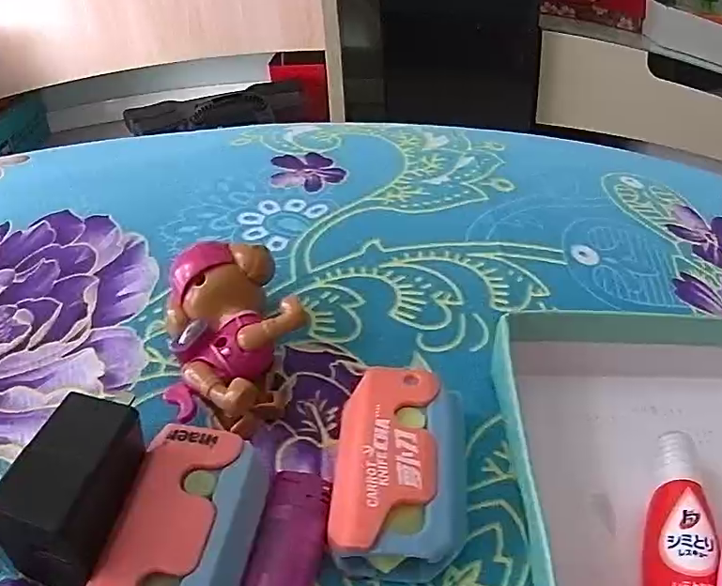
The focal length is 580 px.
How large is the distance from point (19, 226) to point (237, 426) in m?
0.222

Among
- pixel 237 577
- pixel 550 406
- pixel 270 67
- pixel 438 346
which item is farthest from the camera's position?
pixel 270 67

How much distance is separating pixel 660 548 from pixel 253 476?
128mm

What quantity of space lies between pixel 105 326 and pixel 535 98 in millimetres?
1199

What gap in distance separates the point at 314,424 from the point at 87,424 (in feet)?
0.267

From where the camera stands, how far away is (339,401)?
211mm

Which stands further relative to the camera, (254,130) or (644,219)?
(254,130)

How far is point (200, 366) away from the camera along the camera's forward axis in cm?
19.2

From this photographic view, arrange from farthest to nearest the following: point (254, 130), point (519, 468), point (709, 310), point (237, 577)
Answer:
point (254, 130), point (709, 310), point (519, 468), point (237, 577)

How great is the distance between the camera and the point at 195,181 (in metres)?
0.327

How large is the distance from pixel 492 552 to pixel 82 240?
256 mm

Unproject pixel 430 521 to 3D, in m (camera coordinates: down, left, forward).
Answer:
(0.062, -0.021, 0.152)

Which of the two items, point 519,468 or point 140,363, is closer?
point 519,468

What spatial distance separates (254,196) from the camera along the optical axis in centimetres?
30.9

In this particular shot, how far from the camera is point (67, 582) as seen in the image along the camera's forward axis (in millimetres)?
135

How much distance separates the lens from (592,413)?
203 millimetres

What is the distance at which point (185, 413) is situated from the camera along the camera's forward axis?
188 mm

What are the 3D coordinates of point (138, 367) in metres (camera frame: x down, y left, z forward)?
(0.028, 0.088, 0.216)

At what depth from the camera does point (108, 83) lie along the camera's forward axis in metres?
1.505

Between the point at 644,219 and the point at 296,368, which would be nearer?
the point at 296,368

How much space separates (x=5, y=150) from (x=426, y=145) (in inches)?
56.07

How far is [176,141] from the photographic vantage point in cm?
37.6

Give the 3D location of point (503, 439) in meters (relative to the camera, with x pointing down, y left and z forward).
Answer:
(0.049, -0.052, 0.197)
